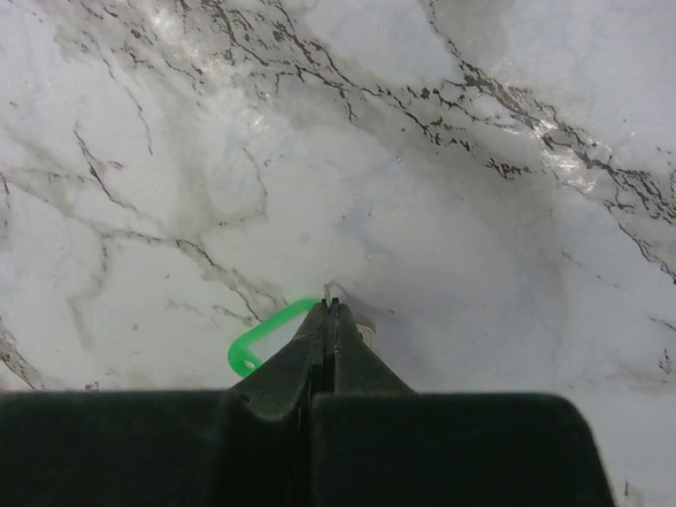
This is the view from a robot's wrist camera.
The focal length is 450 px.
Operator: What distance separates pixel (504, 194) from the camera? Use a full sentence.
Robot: Pixel (504, 194) has a depth from the camera of 133 millimetres.
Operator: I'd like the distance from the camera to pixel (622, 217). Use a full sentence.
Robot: Pixel (622, 217) has a depth from the camera of 128 millimetres.
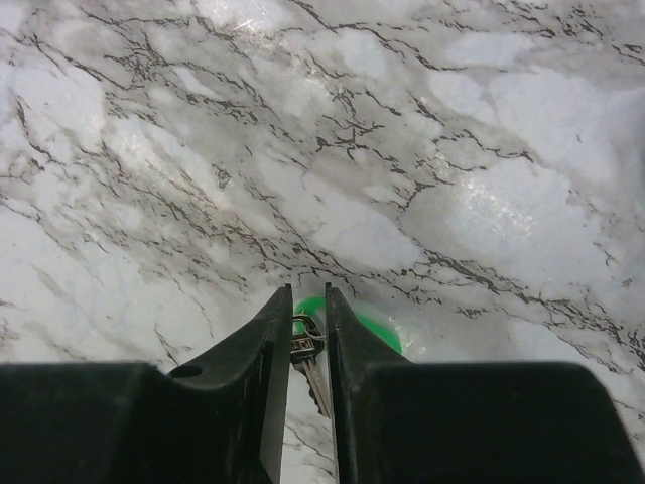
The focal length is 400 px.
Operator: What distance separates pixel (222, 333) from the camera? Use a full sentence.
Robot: Pixel (222, 333) has a depth from the camera of 178 millimetres.
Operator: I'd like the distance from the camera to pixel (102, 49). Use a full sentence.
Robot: Pixel (102, 49) has a depth from the camera of 155 millimetres.
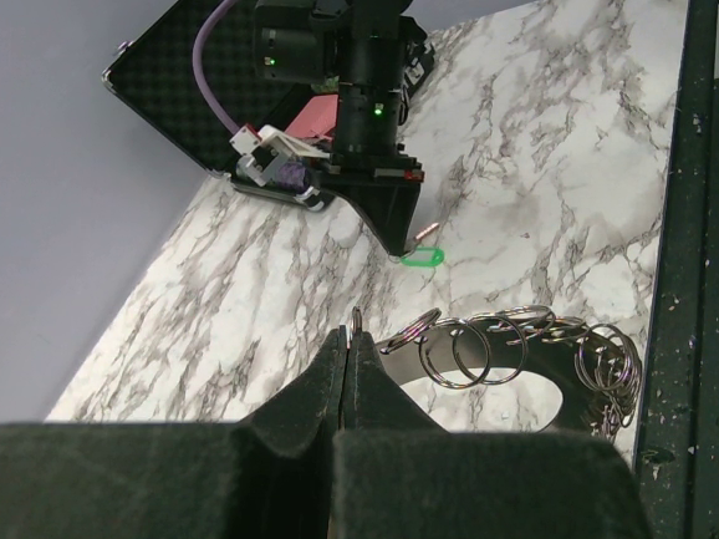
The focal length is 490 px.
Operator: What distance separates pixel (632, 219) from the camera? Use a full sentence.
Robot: Pixel (632, 219) has a depth from the camera of 396 millimetres.
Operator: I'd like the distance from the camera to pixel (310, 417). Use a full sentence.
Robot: Pixel (310, 417) has a depth from the camera of 83 millimetres.
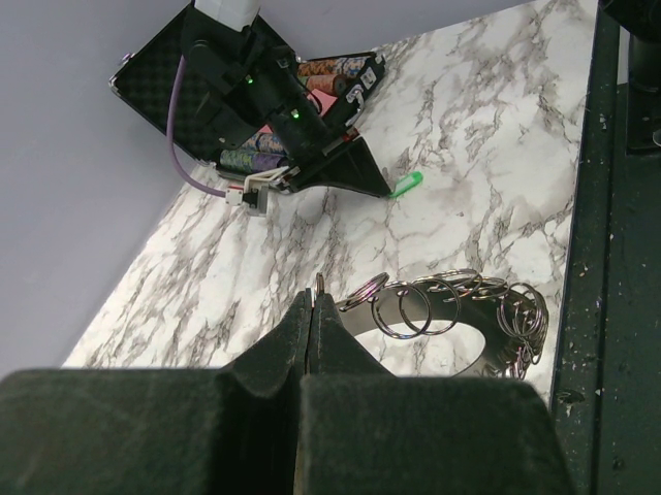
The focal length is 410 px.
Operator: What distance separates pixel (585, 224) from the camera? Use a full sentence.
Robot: Pixel (585, 224) has a depth from the camera of 372 millimetres.
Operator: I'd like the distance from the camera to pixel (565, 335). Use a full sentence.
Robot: Pixel (565, 335) has a depth from the camera of 327 millimetres.
